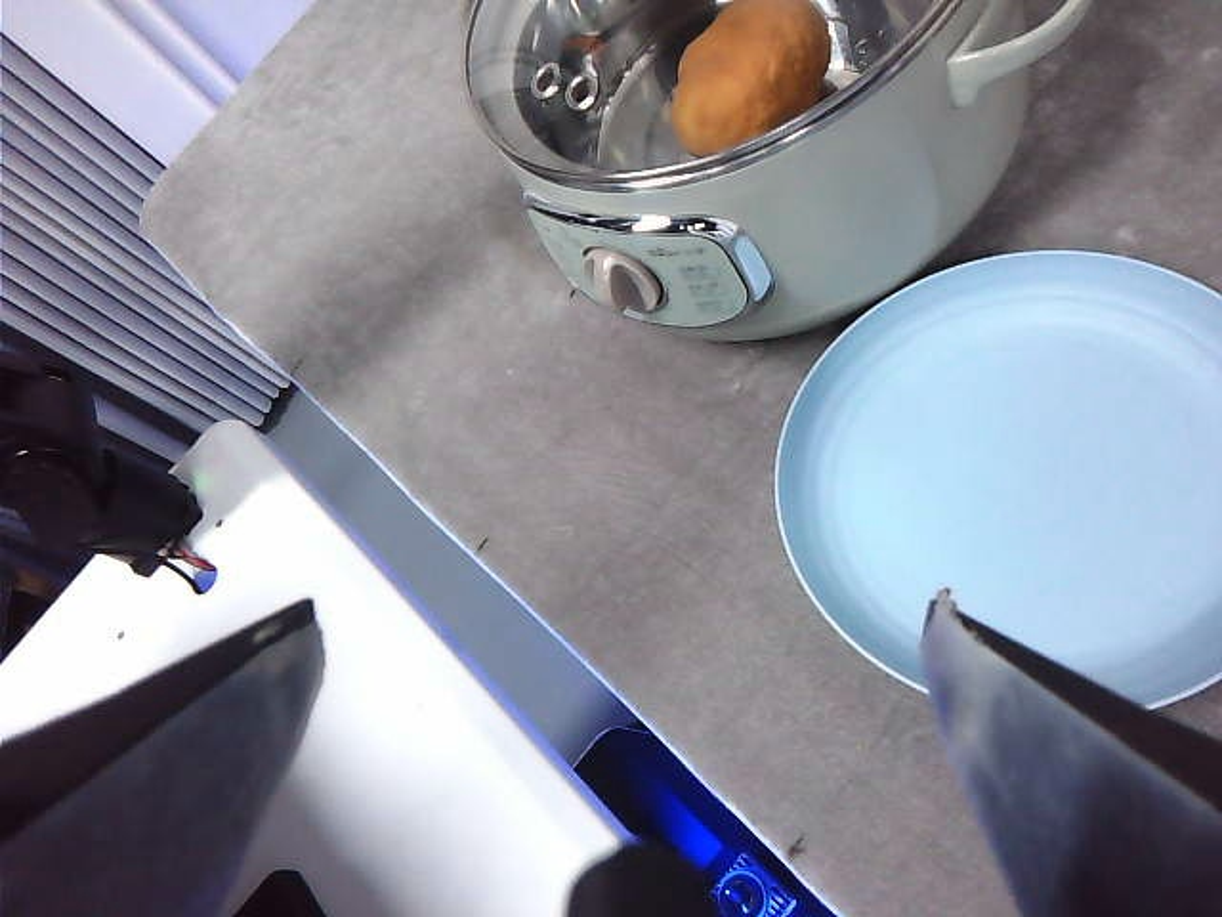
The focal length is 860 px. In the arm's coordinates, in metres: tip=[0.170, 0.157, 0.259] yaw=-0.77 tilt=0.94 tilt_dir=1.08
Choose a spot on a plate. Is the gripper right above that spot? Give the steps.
Plate: pixel (1012, 469)
Going straight down, the gripper lands at: (850, 822)
Offset right in the picture: about 0.086 m
Offset up in the picture: about 0.132 m
Picture right, in the arm's axes = (cos(yaw), sin(yaw)) = (cos(-0.77), sin(-0.77)) = (0.718, -0.696)
Picture up, in the arm's axes = (-sin(yaw), cos(yaw)) = (0.696, 0.718)
Move = offset right * picture right + offset up * picture up = 0.086 * (0.718, -0.696) + 0.132 * (0.696, 0.718) = (0.154, 0.035) m
Goal = tip + move = (0.170, 0.157) + (0.154, 0.035) = (0.324, 0.192) m
Distance to move = sqrt(0.154^2 + 0.035^2) = 0.158 m
Lined up (within 0.02 m)? 0.158 >= 0.02, so no
